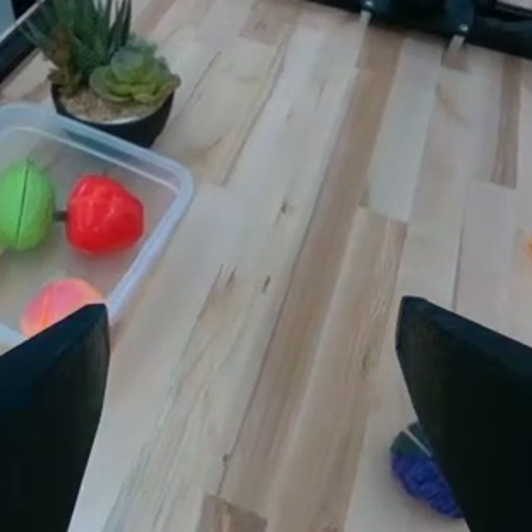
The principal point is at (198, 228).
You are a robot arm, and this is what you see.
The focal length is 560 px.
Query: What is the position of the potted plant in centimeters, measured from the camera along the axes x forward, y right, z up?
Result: (44.6, -7.0, 12.1)
